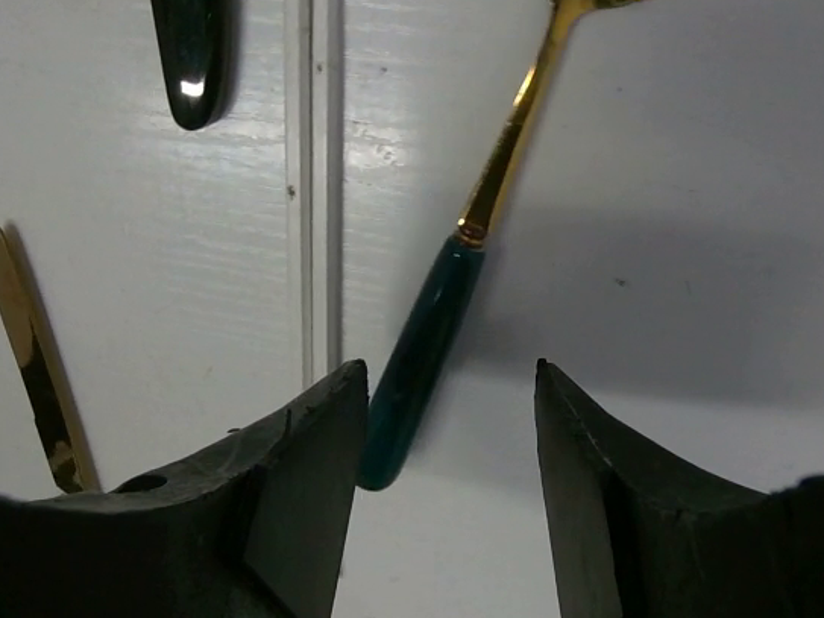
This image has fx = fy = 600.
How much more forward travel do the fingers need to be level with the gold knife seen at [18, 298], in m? 0.029
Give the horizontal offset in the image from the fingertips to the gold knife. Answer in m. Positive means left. 0.128
